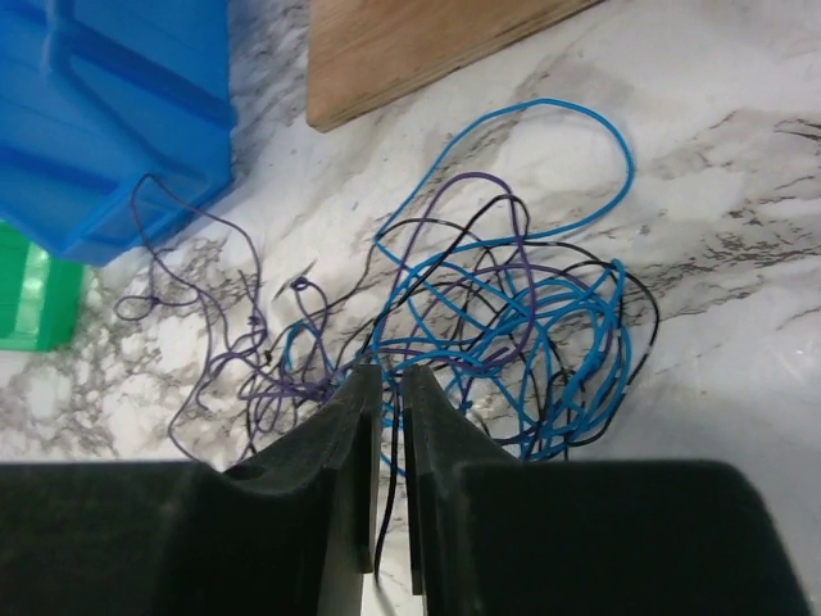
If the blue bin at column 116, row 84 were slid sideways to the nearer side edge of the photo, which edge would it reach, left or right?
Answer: left
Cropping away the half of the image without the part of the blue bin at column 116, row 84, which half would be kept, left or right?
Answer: left
